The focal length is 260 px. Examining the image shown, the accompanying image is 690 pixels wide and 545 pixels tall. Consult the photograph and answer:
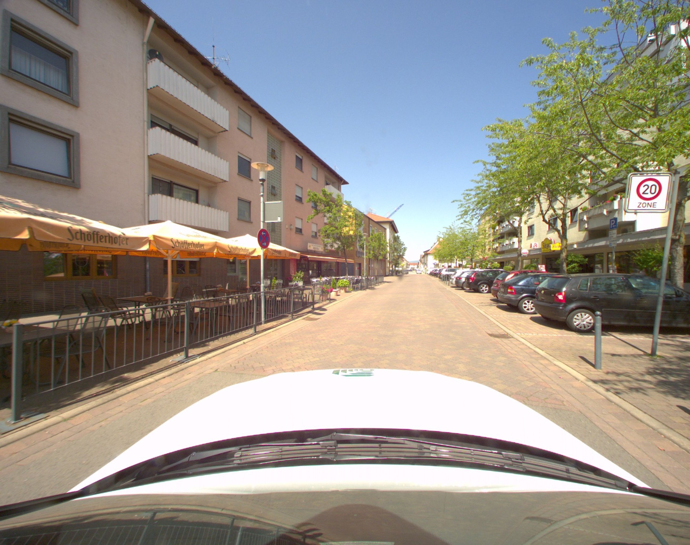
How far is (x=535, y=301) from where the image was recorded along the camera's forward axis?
7.67 meters

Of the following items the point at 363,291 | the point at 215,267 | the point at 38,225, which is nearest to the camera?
the point at 38,225

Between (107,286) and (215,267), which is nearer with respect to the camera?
(107,286)

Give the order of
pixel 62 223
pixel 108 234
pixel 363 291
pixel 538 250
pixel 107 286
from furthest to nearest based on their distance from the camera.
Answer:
pixel 538 250
pixel 363 291
pixel 107 286
pixel 108 234
pixel 62 223

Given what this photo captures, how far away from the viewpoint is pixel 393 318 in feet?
26.7

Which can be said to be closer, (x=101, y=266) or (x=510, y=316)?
(x=510, y=316)

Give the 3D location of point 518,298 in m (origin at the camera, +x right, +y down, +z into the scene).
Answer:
(5.98, 0.96, 9.18)

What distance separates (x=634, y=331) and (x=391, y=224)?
5389cm

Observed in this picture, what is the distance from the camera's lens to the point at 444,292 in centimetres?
1690

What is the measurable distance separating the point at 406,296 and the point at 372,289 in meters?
5.95

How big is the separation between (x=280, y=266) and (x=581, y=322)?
18.5 m

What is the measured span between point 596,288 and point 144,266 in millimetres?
16187

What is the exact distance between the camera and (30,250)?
17.0 feet

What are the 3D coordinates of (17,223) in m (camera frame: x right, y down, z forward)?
(-3.96, -0.56, 3.08)

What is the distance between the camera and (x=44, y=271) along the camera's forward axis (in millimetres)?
8385

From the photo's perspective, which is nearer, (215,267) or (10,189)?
(10,189)

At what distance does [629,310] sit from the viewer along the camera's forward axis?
6232mm

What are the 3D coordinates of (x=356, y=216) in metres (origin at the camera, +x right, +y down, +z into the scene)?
(0.45, -3.74, 17.95)

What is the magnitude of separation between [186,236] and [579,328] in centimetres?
965

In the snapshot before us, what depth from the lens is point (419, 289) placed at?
1995 cm

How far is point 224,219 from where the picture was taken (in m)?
14.3

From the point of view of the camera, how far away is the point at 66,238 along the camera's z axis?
3.51 m

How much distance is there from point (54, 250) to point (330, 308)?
7850 millimetres
